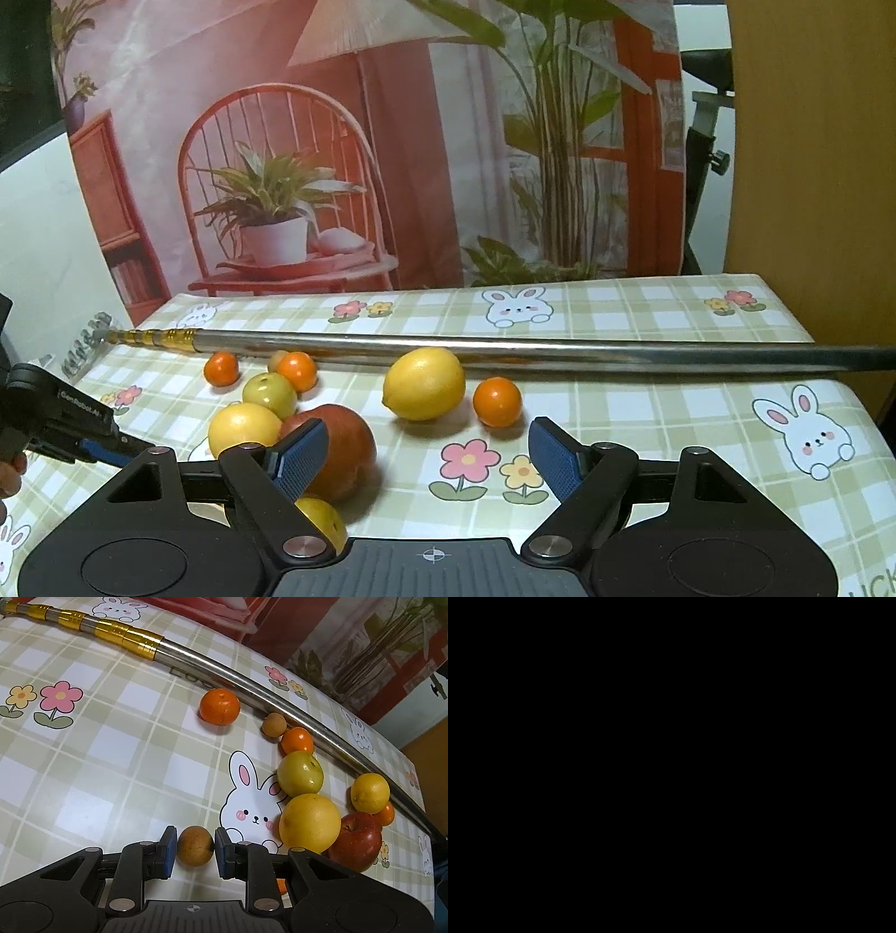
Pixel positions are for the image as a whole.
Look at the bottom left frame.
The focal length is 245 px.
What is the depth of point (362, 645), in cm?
44.3
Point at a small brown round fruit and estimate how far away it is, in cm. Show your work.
Position in the image: (195, 850)
Edges: (194, 867), (197, 825)
Size in the image = √((197 − 194)² + (867 − 825)²) = 42 px
Actual size ≈ 2.6 cm
Distance from the camera = focal length × actual size / size in the image = 245 × 2.6 / 42 = 15.2 cm
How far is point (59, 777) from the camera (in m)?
0.164
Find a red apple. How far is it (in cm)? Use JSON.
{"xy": [355, 841], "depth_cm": 18.8}
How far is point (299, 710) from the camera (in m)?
0.270
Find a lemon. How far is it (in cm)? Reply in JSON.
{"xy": [369, 793], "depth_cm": 24.4}
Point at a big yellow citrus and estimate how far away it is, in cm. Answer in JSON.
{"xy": [310, 823], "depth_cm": 17.6}
